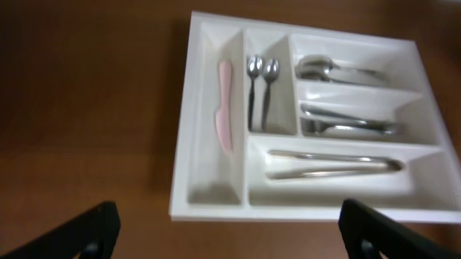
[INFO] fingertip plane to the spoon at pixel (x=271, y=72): 35.9 centimetres.
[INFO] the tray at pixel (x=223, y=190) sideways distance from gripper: 1.1 centimetres to the left.
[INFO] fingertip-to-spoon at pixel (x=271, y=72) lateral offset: 7.3 centimetres to the right.
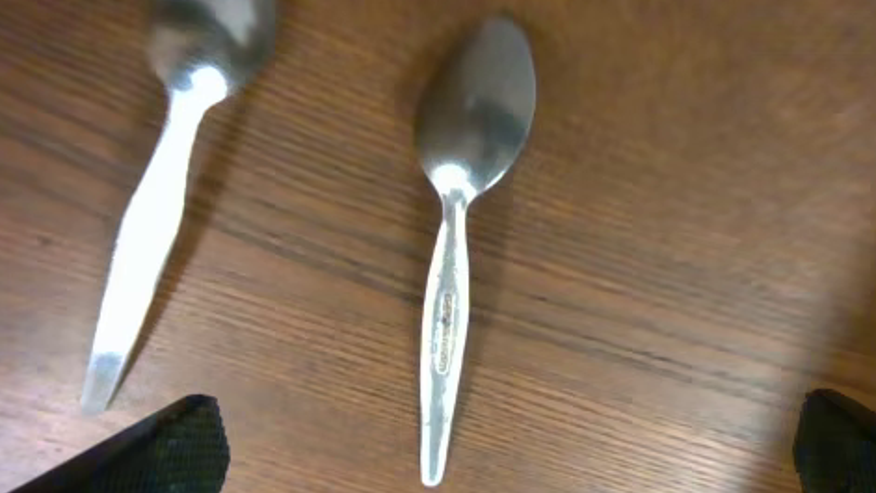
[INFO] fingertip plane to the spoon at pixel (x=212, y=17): 7.7 centimetres.
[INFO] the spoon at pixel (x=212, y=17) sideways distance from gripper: 7.1 centimetres to the left.
